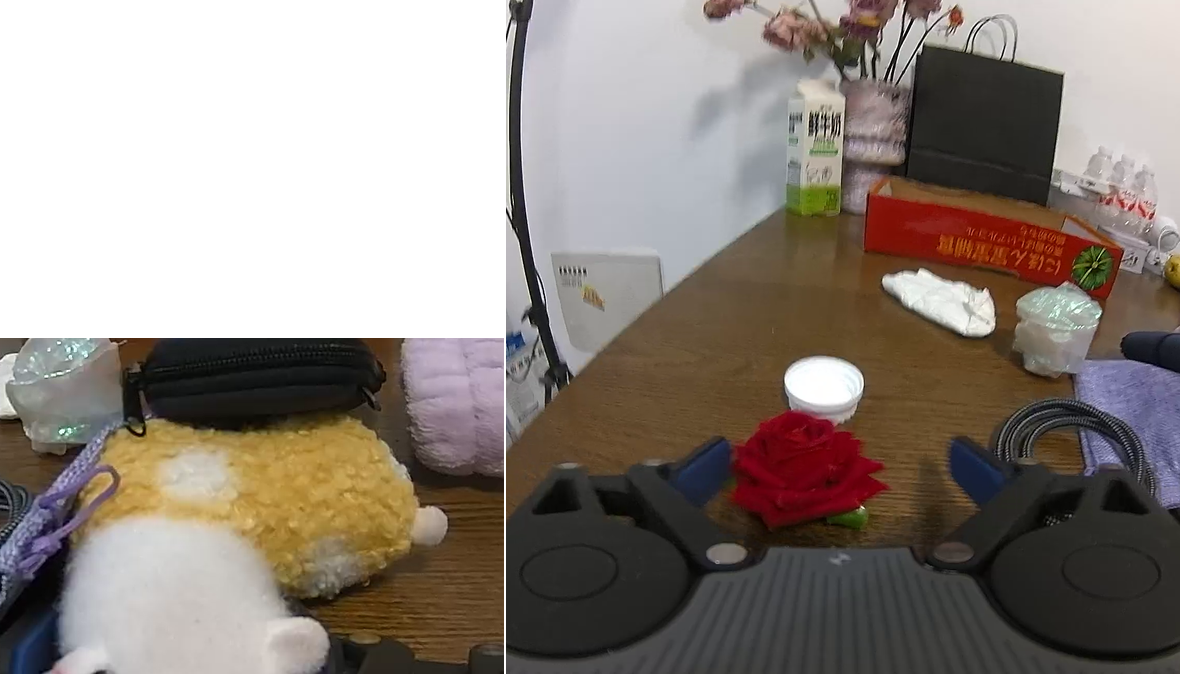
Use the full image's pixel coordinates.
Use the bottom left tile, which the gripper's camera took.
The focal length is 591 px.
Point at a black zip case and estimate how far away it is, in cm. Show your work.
Position in the image: (258, 374)
Opposite edges: (124, 388), (377, 360)
Span in pixels = √((377 - 124)² + (388 - 360)²) = 255 px
Real span ≈ 7.7 cm
Depth = focal length · real span / span in pixels = 591 · 7.7 / 255 = 17.8 cm
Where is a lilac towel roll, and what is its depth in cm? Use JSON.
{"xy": [471, 398], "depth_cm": 19.8}
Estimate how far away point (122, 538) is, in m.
0.132
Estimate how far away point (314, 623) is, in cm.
10.6
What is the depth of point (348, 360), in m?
0.163
